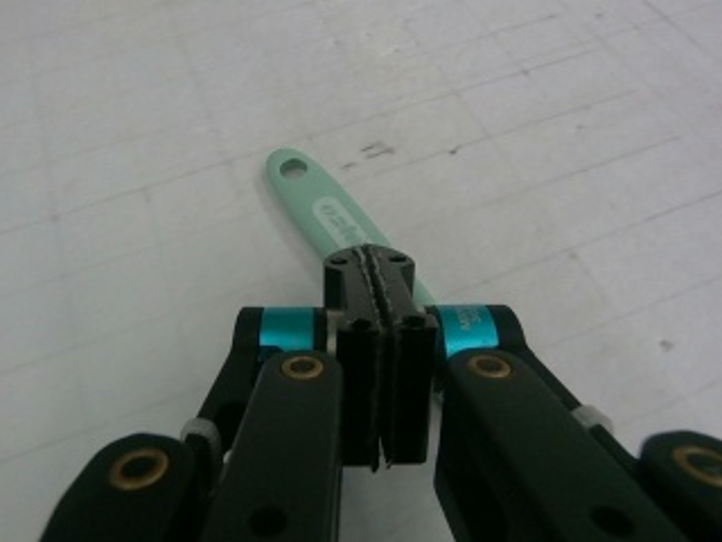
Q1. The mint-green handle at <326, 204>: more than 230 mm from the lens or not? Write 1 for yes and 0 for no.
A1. 0

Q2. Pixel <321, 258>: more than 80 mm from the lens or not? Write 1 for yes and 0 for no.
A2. 1

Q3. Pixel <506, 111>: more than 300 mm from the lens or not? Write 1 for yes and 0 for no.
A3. 0

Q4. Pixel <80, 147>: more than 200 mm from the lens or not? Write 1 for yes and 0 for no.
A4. 0

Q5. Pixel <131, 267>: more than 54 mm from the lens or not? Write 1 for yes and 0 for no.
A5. 1

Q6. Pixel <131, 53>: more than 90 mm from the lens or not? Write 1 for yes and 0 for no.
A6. 1

